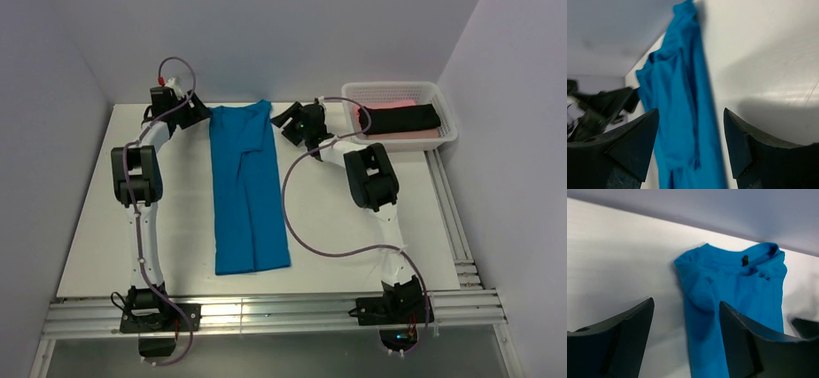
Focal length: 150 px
distance camera the point at [818, 264]
Give it in metres. No need to be exact.
0.46

From the camera's point of view, is the shirt at pixel [736, 287] or the point at [603, 370] farther away?
shirt at pixel [736, 287]

I want to know how far the point at [818, 264] is from the shirt at pixel [736, 287]. Give it in metres. No need to be exact.
0.39

which of the point at [803, 333] and the point at [707, 298] does the camera see from farther away
point at [803, 333]

I'd like the distance from the camera to the point at [695, 328]. Give it in metres. No need to be exact.
0.18

In terms of distance to the camera, which is greater: the point at [686, 273] or the point at [611, 256]?
point at [686, 273]

Estimate the real-world distance between the point at [695, 328] and the point at [803, 333]. Give it in metres. No need to be exact.
0.27

Kindly provide the distance between the point at [603, 370] and the point at [611, 256]. Give it in metres. No need to be exact.
0.10

